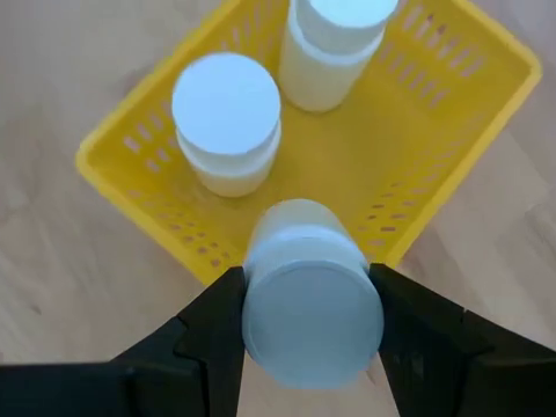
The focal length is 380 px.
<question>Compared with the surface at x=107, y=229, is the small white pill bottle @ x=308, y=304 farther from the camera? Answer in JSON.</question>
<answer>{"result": false}</answer>
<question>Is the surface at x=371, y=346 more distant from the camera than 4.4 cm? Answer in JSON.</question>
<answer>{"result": true}</answer>
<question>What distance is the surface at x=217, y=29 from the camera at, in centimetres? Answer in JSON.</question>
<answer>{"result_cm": 15.6}</answer>
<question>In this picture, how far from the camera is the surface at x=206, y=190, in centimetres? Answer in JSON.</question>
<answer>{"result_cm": 19.5}</answer>
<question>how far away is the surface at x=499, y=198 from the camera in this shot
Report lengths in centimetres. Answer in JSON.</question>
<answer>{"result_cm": 20.9}</answer>
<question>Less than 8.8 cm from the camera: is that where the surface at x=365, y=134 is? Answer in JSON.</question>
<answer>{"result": false}</answer>
